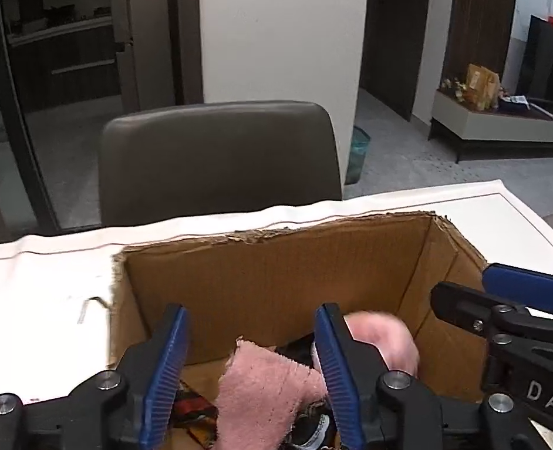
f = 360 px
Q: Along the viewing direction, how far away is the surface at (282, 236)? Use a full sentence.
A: Seen from the camera, the surface at (282, 236) lies at a depth of 23.7 cm.
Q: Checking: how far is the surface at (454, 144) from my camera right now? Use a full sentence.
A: In this image, the depth of the surface at (454, 144) is roughly 227.7 cm.
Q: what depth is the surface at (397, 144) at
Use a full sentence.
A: The range from the camera to the surface at (397, 144) is 241.6 cm.
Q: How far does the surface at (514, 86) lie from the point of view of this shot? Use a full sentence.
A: From the viewpoint of this photo, the surface at (514, 86) is 233.9 cm away.
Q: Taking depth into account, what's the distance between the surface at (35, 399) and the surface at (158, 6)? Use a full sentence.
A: The estimated distance from the surface at (158, 6) to the surface at (35, 399) is 130.4 cm.
